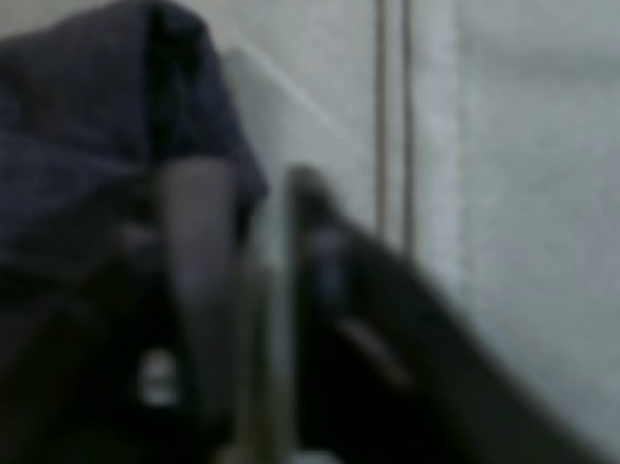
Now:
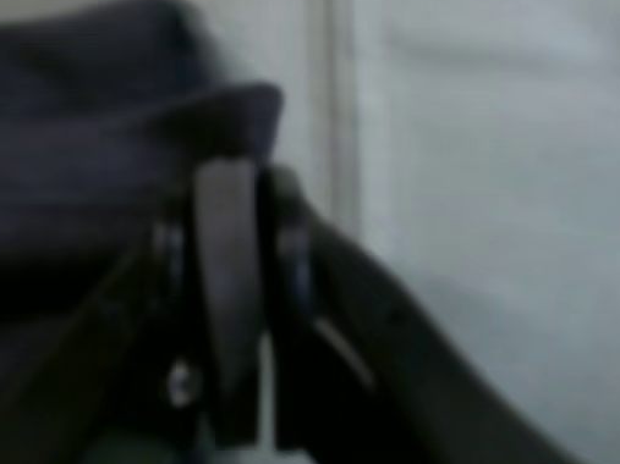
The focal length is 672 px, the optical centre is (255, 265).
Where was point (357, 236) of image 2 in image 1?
hidden
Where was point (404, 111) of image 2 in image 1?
[480, 136]
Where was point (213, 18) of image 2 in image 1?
[244, 26]
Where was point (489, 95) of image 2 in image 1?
[595, 114]
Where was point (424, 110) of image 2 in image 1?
[508, 134]
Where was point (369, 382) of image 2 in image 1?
on the gripper
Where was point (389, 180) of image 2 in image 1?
[460, 225]
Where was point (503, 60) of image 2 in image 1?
[613, 67]
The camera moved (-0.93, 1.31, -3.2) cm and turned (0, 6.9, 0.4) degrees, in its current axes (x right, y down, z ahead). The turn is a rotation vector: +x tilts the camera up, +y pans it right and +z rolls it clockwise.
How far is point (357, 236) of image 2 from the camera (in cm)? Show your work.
Same point in image 1: hidden, so can't triangulate
Estimated depth: about 16.2 cm
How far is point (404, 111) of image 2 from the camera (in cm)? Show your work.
Same point in image 1: (480, 136)
Lens distortion: small
Without the rotation = (480, 136) rotated by (0, -6.9, -0.4) degrees = (392, 139)
Disparity in y = 139 - 111 = 28 px
Pixels from centre = 139 - 265 = -126 px
Depth = (focal length * move down - pixels from centre * move ahead) / disparity = (672 * 1.31 - (-126) * (-3.2)) / 28 = (880.32 - 403.2) / 28 = 477.12 / 28 = 17.0 cm
